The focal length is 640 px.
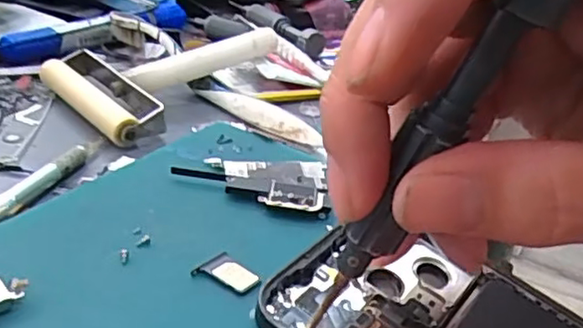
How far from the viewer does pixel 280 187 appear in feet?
0.798

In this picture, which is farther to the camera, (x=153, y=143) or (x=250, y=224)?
(x=153, y=143)

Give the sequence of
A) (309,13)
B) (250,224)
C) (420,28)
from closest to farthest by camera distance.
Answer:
(420,28)
(250,224)
(309,13)

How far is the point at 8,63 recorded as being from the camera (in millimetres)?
377

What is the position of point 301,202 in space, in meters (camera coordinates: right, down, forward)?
(0.004, 0.014, 0.238)

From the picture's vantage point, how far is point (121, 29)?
1.315ft

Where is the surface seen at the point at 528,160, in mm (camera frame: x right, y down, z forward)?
(50, -1, 133)

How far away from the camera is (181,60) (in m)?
0.352

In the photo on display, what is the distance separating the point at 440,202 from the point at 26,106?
0.263m

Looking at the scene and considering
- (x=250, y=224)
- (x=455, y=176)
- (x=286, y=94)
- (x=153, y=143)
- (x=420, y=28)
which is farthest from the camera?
(x=286, y=94)

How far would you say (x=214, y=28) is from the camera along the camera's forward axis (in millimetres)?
466

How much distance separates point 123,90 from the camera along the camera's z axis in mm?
336

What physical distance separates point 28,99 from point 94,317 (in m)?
0.194

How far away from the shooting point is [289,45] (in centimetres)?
41.2

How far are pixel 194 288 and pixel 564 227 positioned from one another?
4.36 inches

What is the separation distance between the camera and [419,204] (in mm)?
134

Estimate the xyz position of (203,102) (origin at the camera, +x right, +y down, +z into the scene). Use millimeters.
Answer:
(-49, -35, 364)

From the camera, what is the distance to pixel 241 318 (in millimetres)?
186

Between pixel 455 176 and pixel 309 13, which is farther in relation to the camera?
pixel 309 13

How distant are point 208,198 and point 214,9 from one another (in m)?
0.282

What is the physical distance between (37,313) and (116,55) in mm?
258

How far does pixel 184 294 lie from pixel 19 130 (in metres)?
0.159
